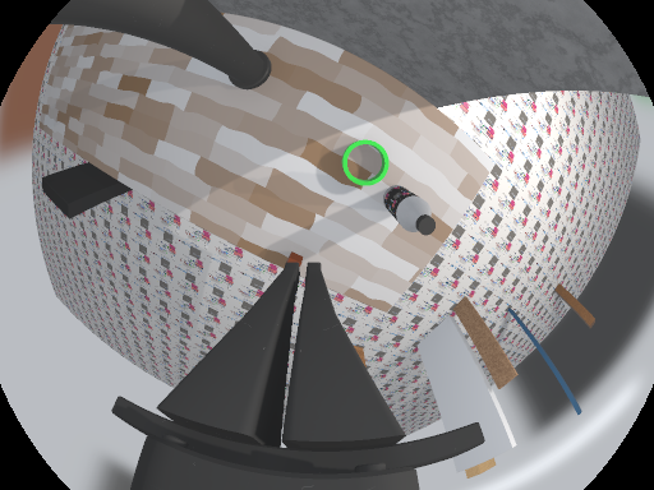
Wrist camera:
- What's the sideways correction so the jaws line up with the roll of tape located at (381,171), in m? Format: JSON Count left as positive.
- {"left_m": -0.123}
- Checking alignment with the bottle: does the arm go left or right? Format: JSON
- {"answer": "right"}
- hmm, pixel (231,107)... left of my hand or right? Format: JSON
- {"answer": "left"}
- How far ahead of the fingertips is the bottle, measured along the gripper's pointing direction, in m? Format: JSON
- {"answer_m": 0.246}
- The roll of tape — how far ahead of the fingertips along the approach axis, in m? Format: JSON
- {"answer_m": 0.364}
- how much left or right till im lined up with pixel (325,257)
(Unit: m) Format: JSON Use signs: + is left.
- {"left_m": -0.008}
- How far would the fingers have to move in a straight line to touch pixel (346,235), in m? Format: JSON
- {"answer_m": 0.410}
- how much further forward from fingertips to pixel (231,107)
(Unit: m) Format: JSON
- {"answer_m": 0.382}
